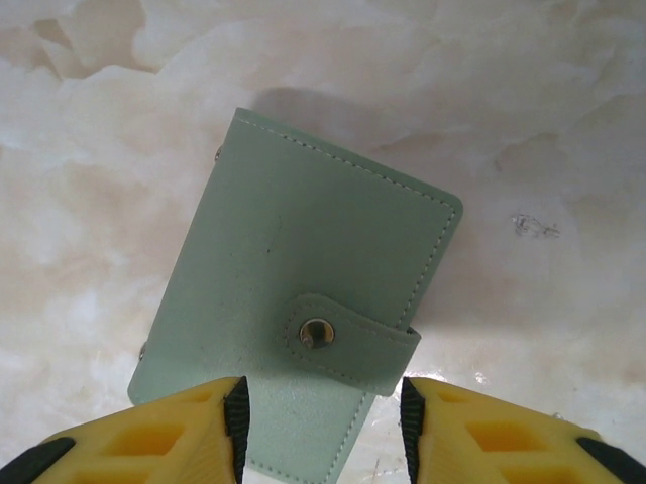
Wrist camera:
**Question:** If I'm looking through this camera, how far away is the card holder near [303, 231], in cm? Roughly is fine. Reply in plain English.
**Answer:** Maybe 12 cm.

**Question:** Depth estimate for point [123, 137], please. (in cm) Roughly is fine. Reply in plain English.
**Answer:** Estimated at 14 cm.

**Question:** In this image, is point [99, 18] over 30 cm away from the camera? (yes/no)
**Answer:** no

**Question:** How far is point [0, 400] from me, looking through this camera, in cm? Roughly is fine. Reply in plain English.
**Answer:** 15 cm or so.

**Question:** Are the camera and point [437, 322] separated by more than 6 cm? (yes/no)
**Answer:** yes

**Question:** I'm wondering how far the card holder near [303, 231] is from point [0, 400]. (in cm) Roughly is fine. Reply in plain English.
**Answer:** Straight line: 14 cm.

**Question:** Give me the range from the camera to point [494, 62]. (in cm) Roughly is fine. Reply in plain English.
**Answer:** Its depth is about 13 cm.

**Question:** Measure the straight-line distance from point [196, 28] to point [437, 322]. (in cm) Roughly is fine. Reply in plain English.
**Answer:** Around 13 cm, point to point.

